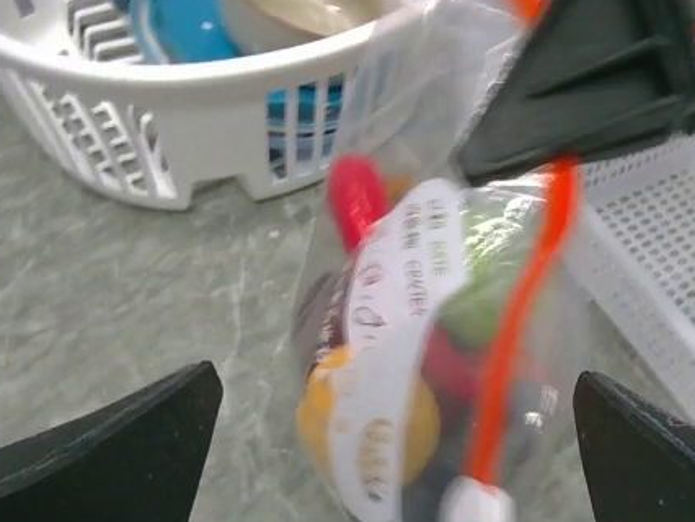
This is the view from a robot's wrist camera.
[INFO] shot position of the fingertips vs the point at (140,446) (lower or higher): higher
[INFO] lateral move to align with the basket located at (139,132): 7 in left
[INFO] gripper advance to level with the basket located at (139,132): 11 in
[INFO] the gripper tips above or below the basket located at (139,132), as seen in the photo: below
